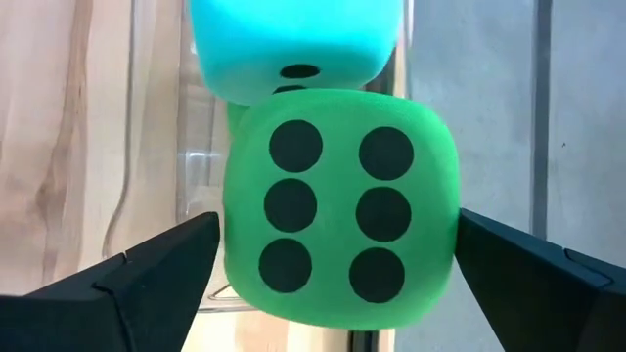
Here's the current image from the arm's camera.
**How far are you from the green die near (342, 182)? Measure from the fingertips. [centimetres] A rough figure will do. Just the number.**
2

